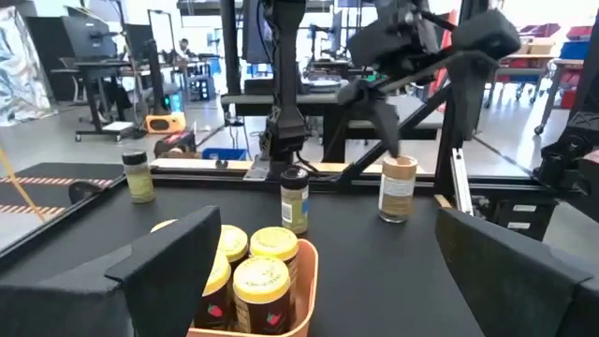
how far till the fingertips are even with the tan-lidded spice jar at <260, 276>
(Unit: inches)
4.7 inches

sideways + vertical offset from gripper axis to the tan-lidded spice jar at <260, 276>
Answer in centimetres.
left 4.6 centimetres / down 11.9 centimetres

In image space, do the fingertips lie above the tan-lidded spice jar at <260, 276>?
yes

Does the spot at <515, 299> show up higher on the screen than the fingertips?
no

